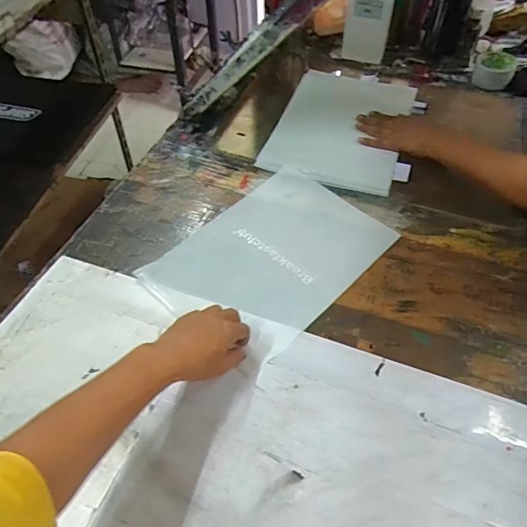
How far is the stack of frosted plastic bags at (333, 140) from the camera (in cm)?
90.8
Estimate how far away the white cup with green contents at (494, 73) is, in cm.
100.8
